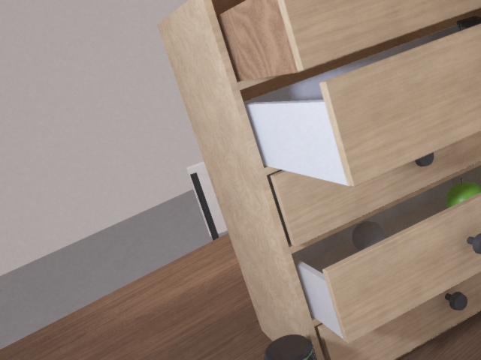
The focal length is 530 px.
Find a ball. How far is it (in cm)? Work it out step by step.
Pixel: (367, 235)
Edges: (352, 240), (381, 227)
Size in pixels = √((381 - 352)² + (240 - 227)²) = 32 px
True size ≈ 5.0 cm
Depth = focal length · true size / size in pixels = 530 · 5.0 / 32 = 82.8 cm
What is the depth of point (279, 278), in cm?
75.8
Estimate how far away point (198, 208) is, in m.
4.722
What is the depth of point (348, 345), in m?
0.741
